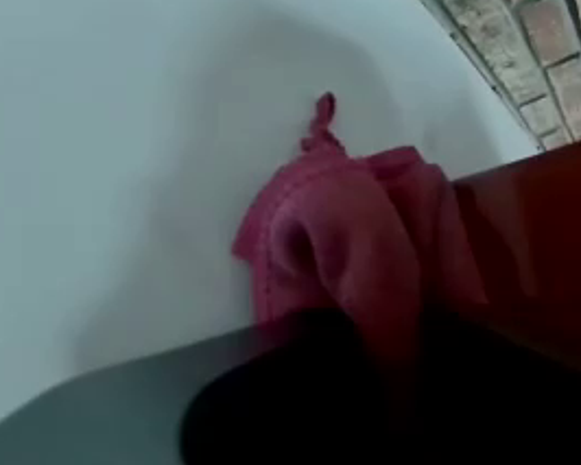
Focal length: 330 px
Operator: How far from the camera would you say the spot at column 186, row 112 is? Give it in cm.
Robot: 10.1 centimeters
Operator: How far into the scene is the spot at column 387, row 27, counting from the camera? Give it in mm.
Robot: 191 millimeters
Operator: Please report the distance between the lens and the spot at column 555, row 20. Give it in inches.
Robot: 8.4 inches
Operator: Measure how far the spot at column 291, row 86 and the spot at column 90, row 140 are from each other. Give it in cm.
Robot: 7.9 centimeters
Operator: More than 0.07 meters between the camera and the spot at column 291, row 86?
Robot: Yes
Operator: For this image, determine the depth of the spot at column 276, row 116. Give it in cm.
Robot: 12.3 centimeters
